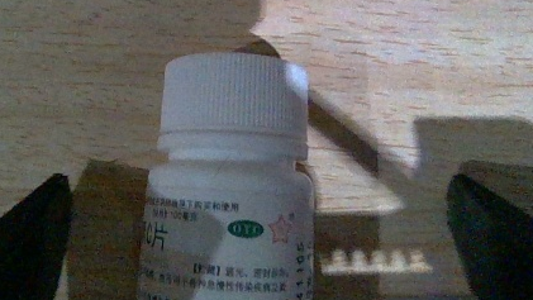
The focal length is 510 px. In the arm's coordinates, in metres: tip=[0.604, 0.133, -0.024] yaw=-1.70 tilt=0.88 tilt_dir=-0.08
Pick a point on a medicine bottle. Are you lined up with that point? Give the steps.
Medicine bottle: pixel (228, 214)
Spot straight below the gripper: (255, 193)
Offset right in the picture ≈ -0.005 m
Offset up in the picture ≈ -0.006 m
Picture right, in the arm's axes = (cos(yaw), sin(yaw)) = (cos(-1.70), sin(-1.70)) = (-0.129, -0.992)
Picture up, in the arm's axes = (-sin(yaw), cos(yaw)) = (0.992, -0.129)
Move = offset right * picture right + offset up * picture up = -0.005 * (-0.129, -0.992) + (-0.006) * (0.992, -0.129) = (-0.005, 0.006) m
Target = tip + move = (0.604, 0.133) + (-0.005, 0.006) = (0.599, 0.139) m
Distance to move = sqrt((-0.005)^2 + 0.006^2) = 0.008 m
Lined up (within 0.02 m)? 0.008 < 0.02, so yes
